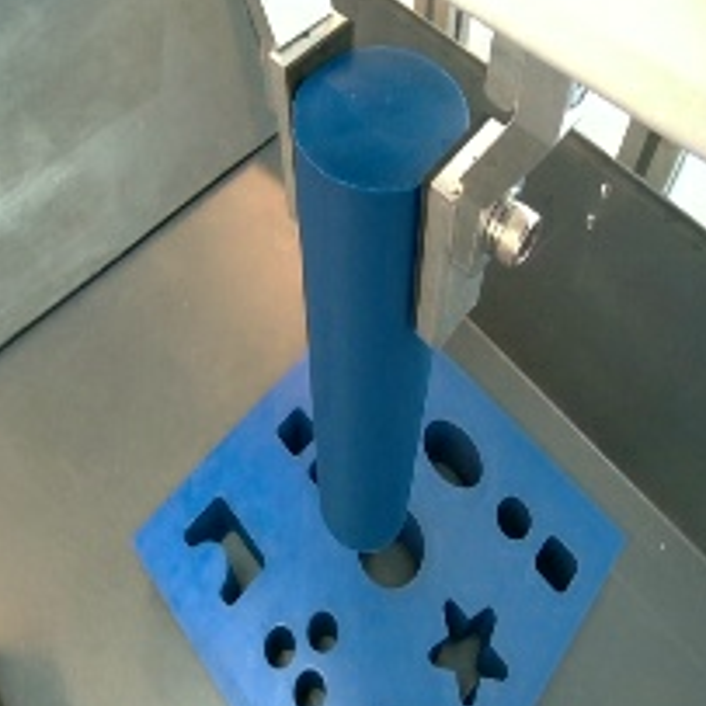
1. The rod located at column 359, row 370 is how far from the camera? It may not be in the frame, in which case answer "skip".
The depth is 15.1cm.
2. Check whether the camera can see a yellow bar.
no
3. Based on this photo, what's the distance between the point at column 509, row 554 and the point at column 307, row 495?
It's about 13.4cm.
